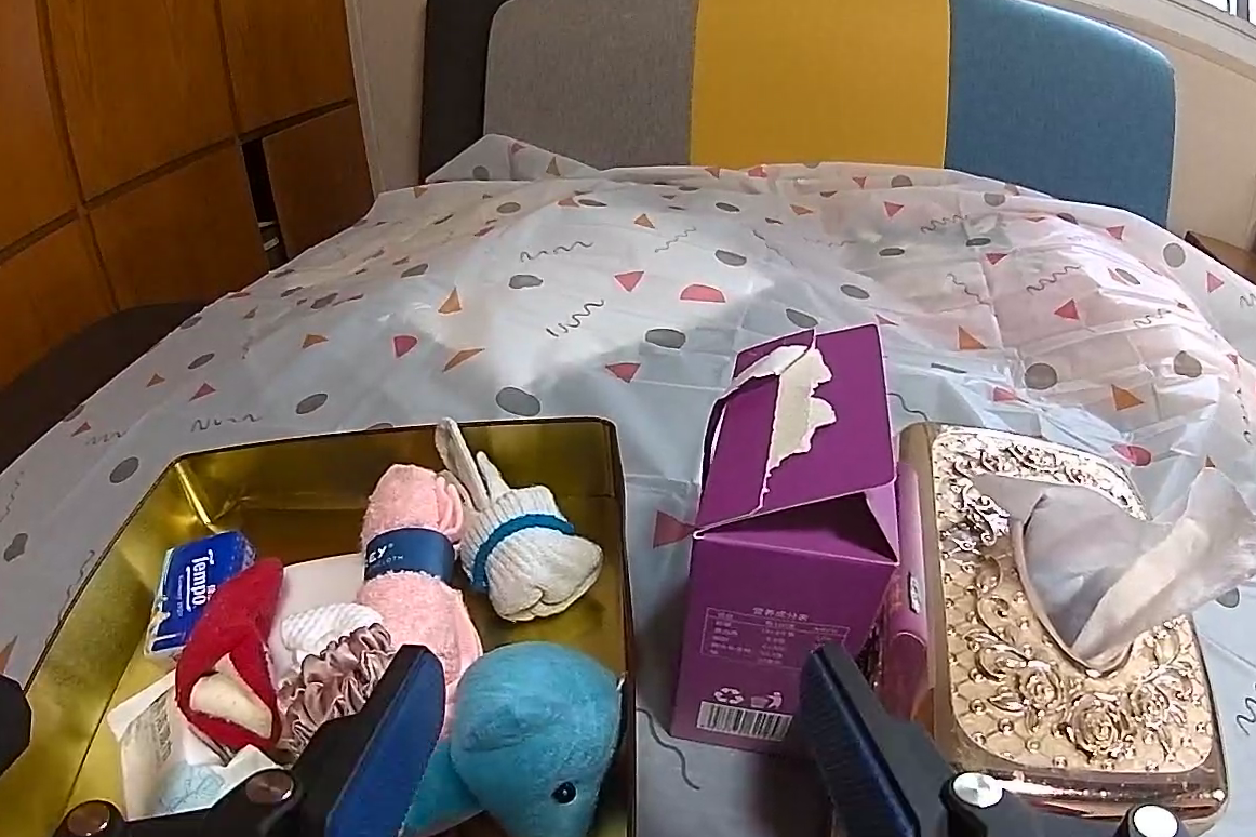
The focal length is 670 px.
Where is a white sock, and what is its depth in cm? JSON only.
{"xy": [528, 562], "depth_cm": 27.8}
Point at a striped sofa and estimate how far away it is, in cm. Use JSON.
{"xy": [820, 66], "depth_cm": 80.2}
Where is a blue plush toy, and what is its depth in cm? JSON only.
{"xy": [539, 747], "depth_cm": 18.9}
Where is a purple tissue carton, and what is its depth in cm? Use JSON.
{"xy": [799, 541], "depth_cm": 17.9}
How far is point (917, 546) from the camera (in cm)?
20.2
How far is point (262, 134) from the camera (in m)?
1.096
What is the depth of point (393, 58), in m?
1.251
